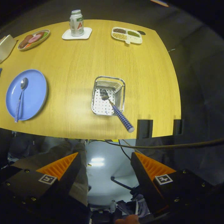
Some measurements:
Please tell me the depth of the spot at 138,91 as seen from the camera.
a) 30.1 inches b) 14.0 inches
b) 14.0 inches
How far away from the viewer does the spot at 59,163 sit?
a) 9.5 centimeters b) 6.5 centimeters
a) 9.5 centimeters
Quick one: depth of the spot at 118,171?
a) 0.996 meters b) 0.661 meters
a) 0.996 meters
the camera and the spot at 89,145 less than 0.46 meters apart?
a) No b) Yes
a) No
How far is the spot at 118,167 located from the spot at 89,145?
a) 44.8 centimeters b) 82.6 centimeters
a) 44.8 centimeters
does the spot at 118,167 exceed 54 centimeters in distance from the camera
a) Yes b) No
a) Yes
